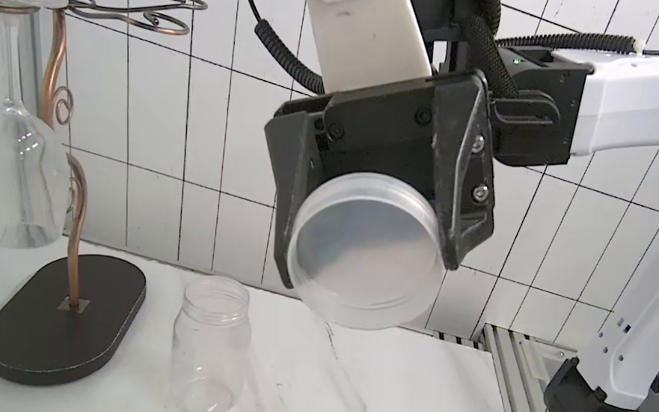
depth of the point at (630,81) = 32cm
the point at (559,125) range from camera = 31cm
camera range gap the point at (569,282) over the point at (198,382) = 24cm
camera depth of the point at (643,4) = 61cm
